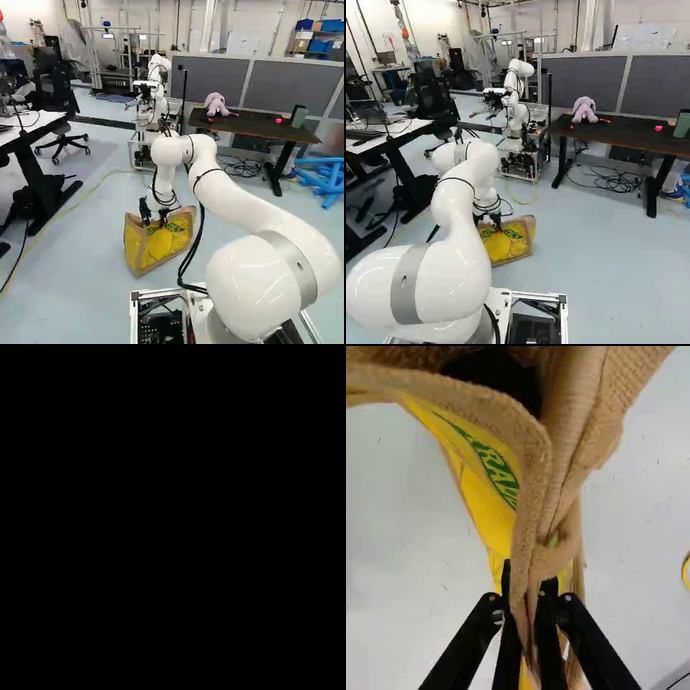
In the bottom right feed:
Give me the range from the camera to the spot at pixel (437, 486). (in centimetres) Its depth is about 36.8 centimetres.
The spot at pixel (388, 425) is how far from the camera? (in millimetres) Its depth is about 332 millimetres.
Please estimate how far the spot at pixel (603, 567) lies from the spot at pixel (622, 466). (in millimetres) Looks like 253 millimetres.
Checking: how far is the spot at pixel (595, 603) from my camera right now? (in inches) About 18.7 inches.
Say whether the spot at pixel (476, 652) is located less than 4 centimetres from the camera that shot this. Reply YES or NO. NO
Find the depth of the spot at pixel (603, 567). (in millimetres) Roughly 432 millimetres from the viewpoint.
